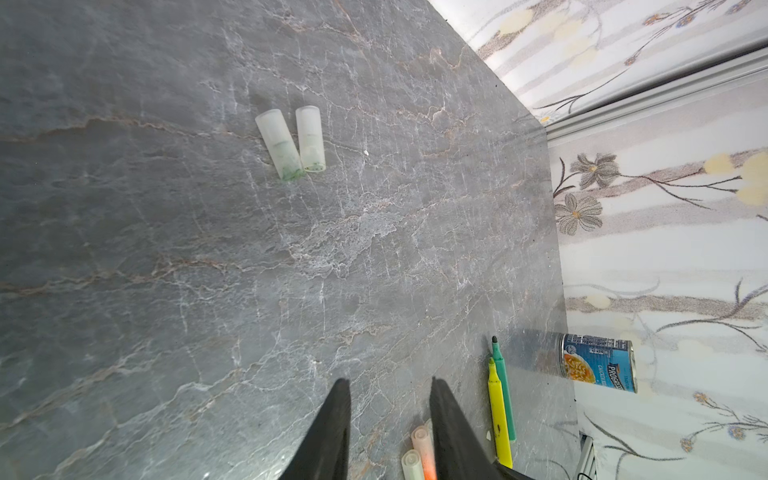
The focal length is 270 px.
The lateral correction needed for the green pen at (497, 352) is to the right.
The forward distance from the fingertips along the gripper's pointing direction to the green pen is 6.7 inches.
